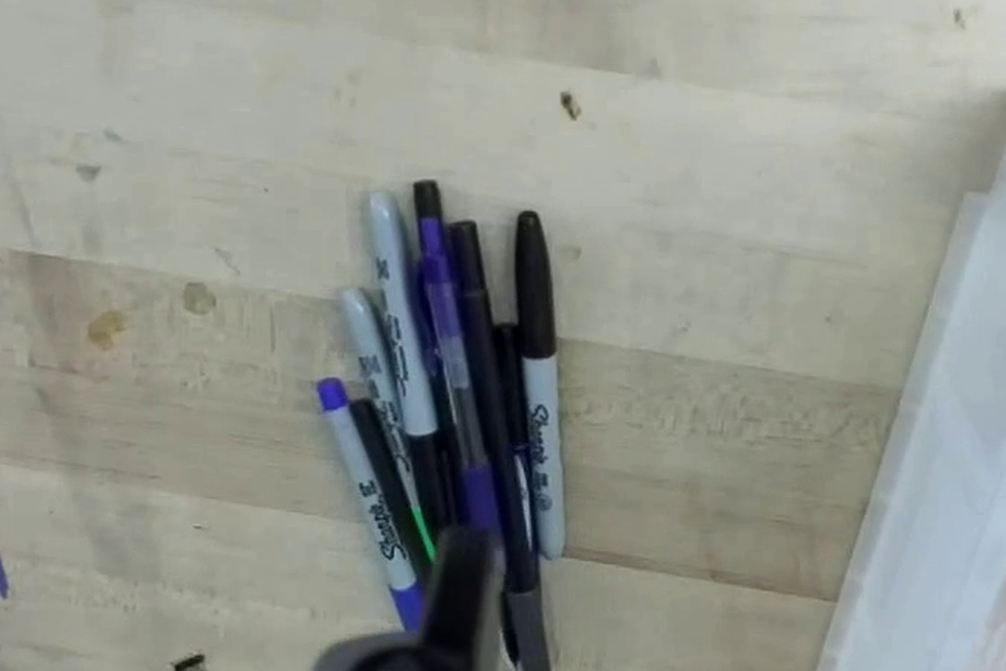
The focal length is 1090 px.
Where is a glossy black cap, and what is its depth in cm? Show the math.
Position in the image: (533, 253)
Opposite edges: (530, 211), (538, 358)
Size in pixels = sqrt((538 - 530)^2 + (358 - 211)^2) = 147 px
Physical size: about 5.0 cm
Depth = focal length * physical size / size in pixels = 1090 * 5.0 / 147 = 37.1 cm
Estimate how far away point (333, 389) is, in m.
0.40
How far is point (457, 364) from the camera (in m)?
0.38
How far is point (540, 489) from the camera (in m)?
0.40
